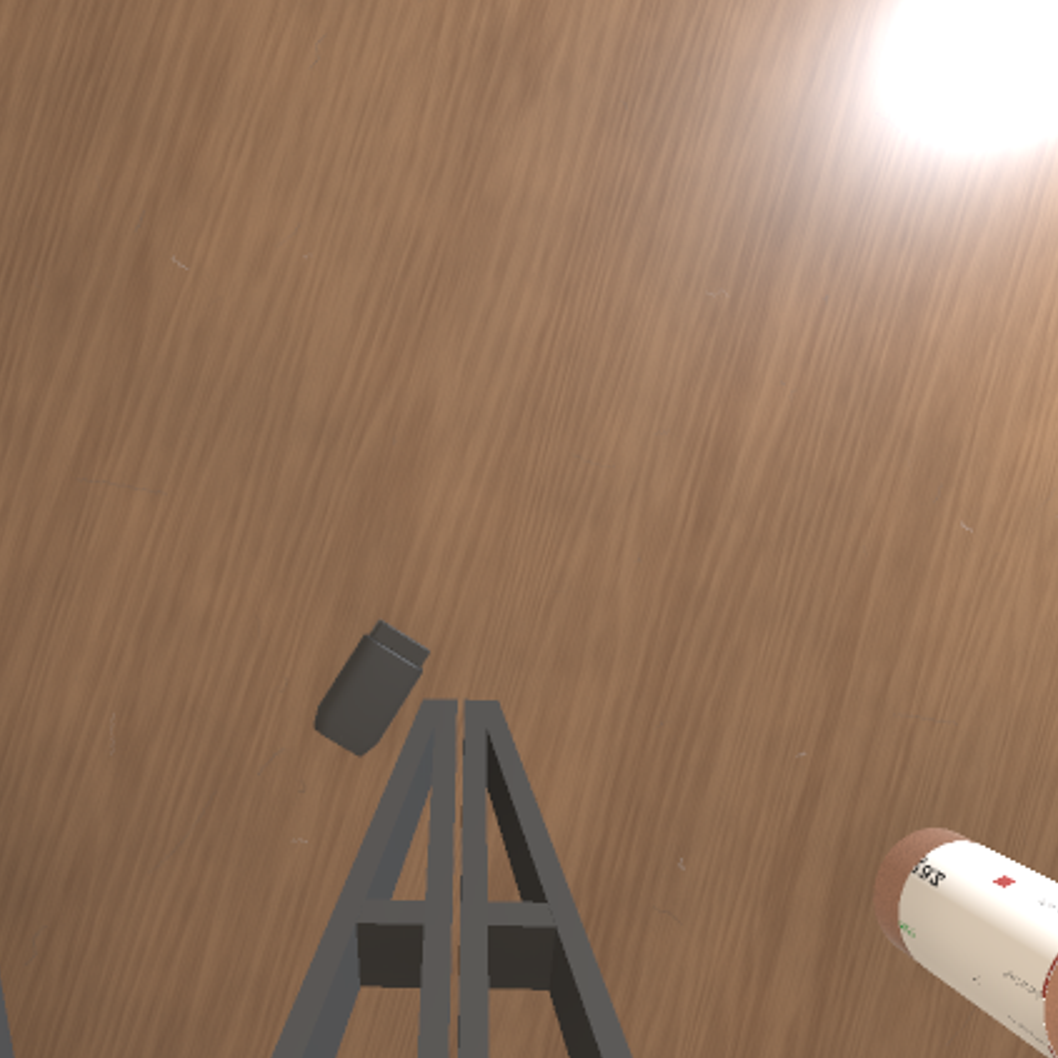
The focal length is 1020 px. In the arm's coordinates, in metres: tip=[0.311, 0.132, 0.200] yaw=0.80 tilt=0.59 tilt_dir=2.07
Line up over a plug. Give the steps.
Plug: at (371, 689)
Where the gripper would land: (334, 571)
Gap right in the image ≈ 0.012 m
Gap up in the image ≈ -0.035 m
Image right, in the arm's axes = (cos(yaw), sin(yaw)) = (cos(0.80), sin(0.80)) = (0.697, 0.717)
Image up, in the arm's axes = (-sin(yaw), cos(yaw)) = (-0.717, 0.697)
Move = gap right × image right + gap up × image up = 0.012 × (0.697, 0.717) + (-0.035) × (-0.717, 0.697) = (0.033, -0.016) m
Target = tip + move = (0.311, 0.132) + (0.033, -0.016) = (0.344, 0.116) m
Distance to move = √(0.033² + (-0.016)²) = 0.037 m
Lined up already (within 0.02 m)? 0.037 ≥ 0.02, so no
